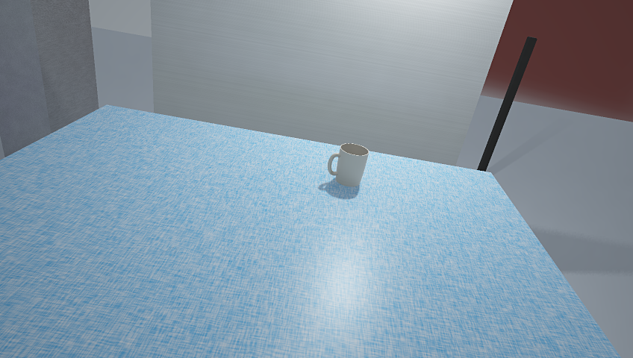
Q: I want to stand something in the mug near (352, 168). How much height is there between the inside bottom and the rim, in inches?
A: 3.3 inches
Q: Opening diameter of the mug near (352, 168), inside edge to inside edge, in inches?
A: 2.7 inches
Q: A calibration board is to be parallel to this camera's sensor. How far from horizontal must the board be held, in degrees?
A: 63°
